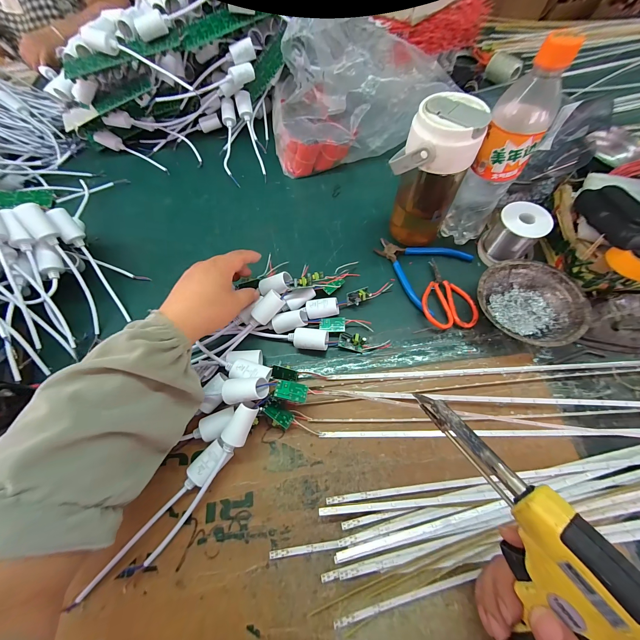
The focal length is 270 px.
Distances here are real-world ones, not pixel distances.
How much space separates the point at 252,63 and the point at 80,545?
753 millimetres

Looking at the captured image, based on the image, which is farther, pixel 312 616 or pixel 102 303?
pixel 102 303

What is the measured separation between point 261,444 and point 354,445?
0.110 m

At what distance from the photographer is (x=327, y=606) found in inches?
10.15

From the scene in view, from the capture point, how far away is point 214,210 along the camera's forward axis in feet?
1.654

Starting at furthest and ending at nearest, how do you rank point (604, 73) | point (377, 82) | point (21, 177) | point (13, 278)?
point (604, 73) > point (21, 177) > point (377, 82) > point (13, 278)

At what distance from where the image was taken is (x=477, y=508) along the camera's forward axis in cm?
28.5

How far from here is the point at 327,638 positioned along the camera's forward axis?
0.248 m

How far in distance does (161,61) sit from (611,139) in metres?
0.856

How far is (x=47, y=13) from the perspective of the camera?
769 millimetres

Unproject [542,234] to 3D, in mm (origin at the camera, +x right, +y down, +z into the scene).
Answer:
(309, -118, 377)

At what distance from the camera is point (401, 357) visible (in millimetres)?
368

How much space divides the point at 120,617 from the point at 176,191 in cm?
61.0

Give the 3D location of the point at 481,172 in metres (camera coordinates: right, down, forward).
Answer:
(0.203, -0.186, 0.341)

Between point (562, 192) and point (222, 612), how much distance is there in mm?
667

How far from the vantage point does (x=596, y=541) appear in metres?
0.168

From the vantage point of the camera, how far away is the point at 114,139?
58.6 cm

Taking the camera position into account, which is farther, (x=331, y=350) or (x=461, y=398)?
(x=331, y=350)

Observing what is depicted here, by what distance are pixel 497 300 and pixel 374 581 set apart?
0.374m

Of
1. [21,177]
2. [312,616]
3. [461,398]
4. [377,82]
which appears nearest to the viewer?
[312,616]

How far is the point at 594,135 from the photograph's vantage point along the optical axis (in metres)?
0.508

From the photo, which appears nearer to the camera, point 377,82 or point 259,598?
point 259,598

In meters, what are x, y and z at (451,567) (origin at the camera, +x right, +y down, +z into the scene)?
(0.128, 0.240, 0.264)
